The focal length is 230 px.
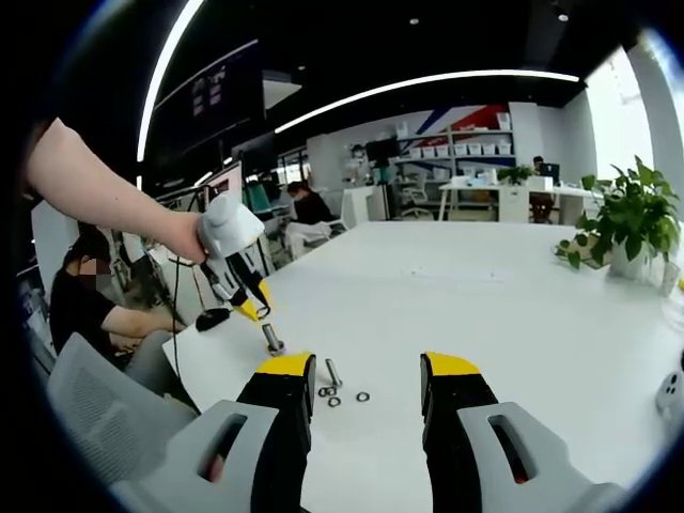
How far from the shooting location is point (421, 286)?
0.545 meters

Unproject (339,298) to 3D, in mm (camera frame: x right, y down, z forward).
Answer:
(-52, 110, 562)

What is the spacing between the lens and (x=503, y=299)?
0.420 m

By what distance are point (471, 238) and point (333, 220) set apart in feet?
6.564

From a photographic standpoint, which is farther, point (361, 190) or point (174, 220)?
point (361, 190)

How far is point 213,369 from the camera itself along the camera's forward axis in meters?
0.343

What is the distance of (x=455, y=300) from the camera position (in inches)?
18.19

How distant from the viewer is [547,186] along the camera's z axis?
2034mm

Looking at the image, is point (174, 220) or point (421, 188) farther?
point (421, 188)

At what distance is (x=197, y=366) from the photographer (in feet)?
1.139

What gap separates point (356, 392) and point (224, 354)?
0.302 m

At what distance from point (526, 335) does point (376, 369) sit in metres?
0.277

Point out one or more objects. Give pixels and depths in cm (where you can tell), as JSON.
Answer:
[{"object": "seated person", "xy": [80, 304]}, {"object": "stud", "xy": [332, 372], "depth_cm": 28.9}, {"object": "grey chair", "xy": [96, 418]}, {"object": "potted plant", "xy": [625, 230]}]

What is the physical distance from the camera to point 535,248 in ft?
2.030

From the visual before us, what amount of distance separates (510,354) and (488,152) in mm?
5394

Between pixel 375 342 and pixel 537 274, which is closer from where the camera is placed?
pixel 375 342

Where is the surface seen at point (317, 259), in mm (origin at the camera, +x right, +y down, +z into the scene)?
(-161, 15, 857)

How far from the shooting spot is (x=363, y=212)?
3.957m
